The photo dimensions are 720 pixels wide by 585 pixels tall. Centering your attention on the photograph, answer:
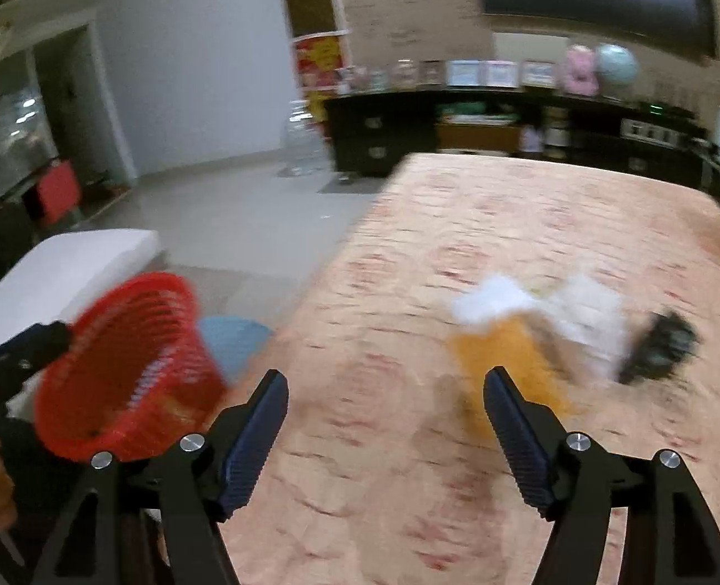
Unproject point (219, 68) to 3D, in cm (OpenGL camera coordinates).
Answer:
(-99.8, 152.0, -184.5)

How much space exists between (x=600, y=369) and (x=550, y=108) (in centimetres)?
137.2

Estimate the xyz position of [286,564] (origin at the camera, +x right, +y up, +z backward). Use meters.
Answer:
(-0.049, -0.165, -0.157)

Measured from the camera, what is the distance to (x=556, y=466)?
64 millimetres

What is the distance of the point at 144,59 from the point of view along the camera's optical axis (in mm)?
1945

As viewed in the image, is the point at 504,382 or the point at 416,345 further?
the point at 416,345

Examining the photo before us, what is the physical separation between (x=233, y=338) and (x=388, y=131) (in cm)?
117.4

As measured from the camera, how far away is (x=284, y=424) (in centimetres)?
24.1

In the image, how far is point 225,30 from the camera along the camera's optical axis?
5.359 feet

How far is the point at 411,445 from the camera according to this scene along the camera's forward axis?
0.212m

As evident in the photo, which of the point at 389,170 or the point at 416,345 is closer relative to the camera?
the point at 416,345

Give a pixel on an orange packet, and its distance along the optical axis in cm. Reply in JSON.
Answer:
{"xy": [520, 361], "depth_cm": 17.7}

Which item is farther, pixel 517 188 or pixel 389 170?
pixel 389 170

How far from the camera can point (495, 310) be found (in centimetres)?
18.5

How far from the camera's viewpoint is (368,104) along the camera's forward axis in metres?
1.291

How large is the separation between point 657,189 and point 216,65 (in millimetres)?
2503

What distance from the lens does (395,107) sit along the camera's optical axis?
126.6cm
